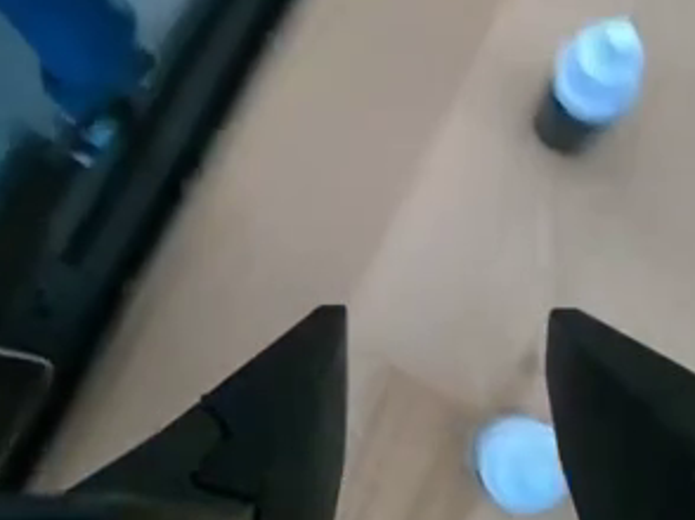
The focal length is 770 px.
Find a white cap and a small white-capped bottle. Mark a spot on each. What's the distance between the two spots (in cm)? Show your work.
White cap: at (516, 455), depth ≈ 14.3 cm
Small white-capped bottle: at (601, 62), depth ≈ 16.1 cm
Gap across the image ≈ 7.9 cm
Depth gap = 16.1 − 14.3 = 1.8 cm
Straight-line distance = √(gap across the image² + depth gap²) = √(7.9² + 1.8²) = 8.1 cm
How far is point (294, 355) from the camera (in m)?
0.086
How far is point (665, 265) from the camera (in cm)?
19.1
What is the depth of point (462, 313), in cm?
19.0
